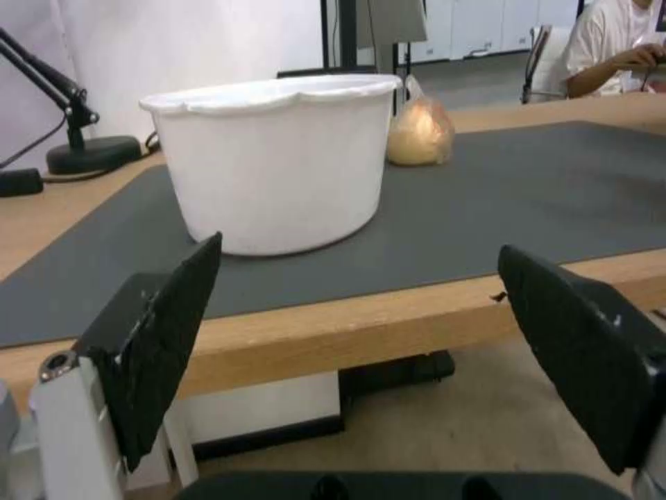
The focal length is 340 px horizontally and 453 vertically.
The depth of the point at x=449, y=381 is 125.6 cm.
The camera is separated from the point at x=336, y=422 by 111.4 cm.
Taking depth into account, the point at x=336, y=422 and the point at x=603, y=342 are 111.8 cm apart.
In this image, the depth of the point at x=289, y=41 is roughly 76.3 cm.
